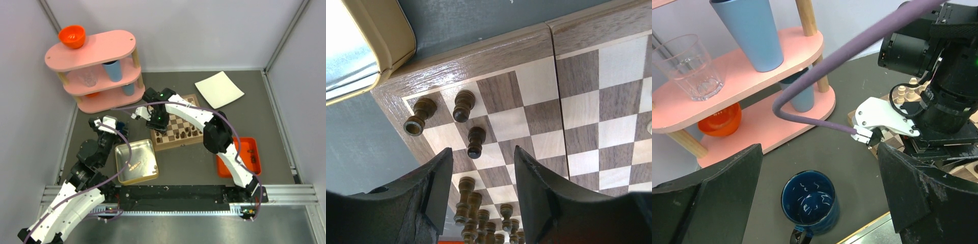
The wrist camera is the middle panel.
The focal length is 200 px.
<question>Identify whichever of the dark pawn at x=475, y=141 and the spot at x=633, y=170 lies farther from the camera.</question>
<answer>spot at x=633, y=170</answer>
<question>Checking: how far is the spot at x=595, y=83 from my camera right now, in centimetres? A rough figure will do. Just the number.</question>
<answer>14</answer>
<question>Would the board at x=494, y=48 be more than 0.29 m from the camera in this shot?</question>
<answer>No.</answer>
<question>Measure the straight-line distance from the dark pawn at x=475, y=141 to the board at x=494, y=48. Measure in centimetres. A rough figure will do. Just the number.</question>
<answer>7</answer>
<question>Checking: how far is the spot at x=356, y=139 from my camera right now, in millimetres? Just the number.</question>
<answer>221</answer>
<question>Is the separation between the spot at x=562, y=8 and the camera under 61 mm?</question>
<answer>No.</answer>
